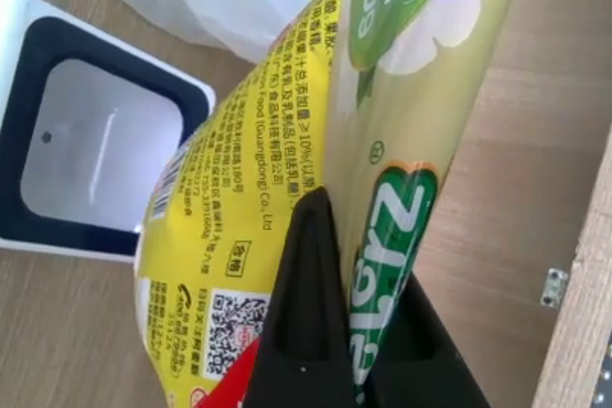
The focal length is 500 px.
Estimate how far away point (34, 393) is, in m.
0.28
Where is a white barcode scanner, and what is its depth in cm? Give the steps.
Location: (32, 140)
Edge pixels: (11, 248), (73, 17)
Span in the image = √((73 − 11)² + (248 − 17)²) = 239 px
True span ≈ 8.9 cm
Distance = focal length × true span ÷ span in the image = 500 × 8.9 ÷ 239 = 18.6 cm
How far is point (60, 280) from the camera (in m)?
0.27
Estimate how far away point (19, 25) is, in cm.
17.2
